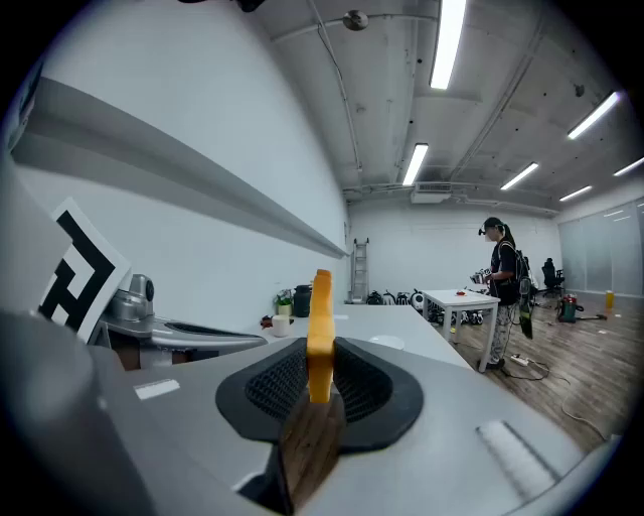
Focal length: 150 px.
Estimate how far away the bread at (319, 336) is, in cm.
10.2
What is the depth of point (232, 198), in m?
0.679
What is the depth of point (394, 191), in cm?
369.8
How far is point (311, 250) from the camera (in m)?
1.732
